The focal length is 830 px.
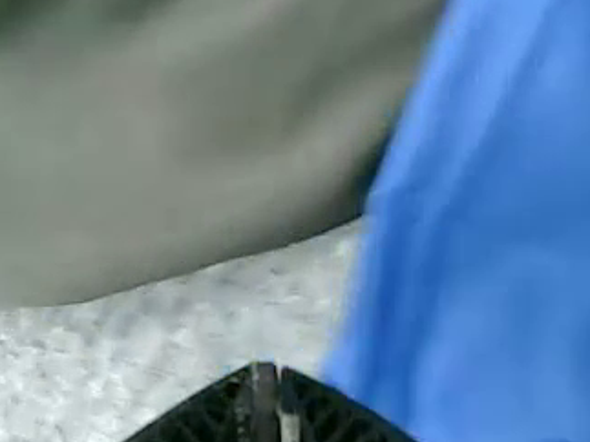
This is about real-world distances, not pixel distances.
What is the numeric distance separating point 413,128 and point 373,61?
1.6 cm

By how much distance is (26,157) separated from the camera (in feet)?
0.545

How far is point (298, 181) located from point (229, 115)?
0.019 metres

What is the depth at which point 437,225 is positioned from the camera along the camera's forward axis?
0.171m

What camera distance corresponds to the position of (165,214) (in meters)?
0.169

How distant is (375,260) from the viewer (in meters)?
0.168

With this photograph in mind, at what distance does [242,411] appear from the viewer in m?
0.117

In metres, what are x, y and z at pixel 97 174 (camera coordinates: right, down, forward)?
(-0.039, -0.009, 0.167)

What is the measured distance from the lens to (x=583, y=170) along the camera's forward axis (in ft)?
0.551

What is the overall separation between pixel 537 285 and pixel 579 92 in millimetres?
40

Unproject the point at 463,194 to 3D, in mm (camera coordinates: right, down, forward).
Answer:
(34, -5, 170)

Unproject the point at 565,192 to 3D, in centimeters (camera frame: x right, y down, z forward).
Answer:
(5.5, -0.6, 16.9)

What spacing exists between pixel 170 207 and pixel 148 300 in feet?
0.067

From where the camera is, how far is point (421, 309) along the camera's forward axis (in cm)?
17.3

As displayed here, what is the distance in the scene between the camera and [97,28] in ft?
0.534

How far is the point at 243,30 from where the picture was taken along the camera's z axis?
164 mm

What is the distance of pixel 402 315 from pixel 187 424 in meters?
0.071

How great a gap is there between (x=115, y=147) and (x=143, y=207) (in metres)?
0.013
